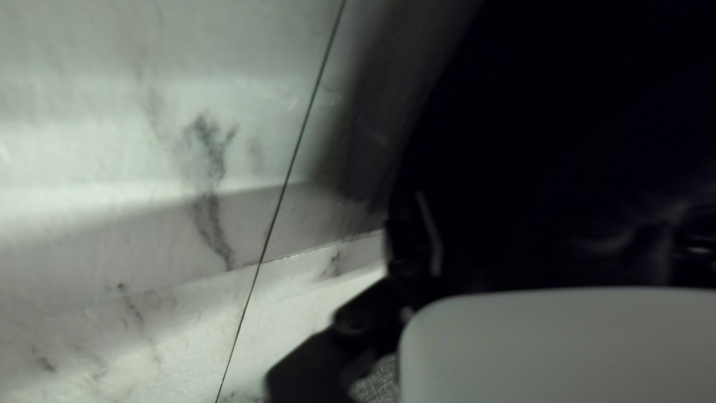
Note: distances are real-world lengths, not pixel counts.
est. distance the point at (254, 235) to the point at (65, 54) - 8.2 centimeters.
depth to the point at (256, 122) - 10.8 centimeters.
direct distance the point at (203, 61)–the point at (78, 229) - 5.5 centimeters.
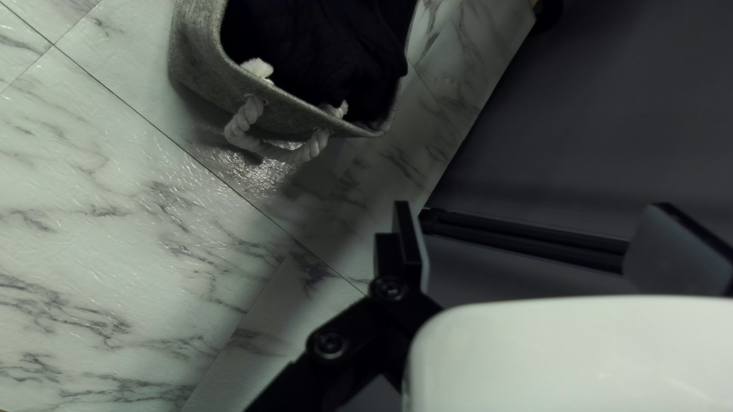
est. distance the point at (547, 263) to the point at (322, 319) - 29.5 centimeters.
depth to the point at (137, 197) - 39.6 centimeters.
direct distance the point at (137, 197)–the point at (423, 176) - 40.1 centimeters.
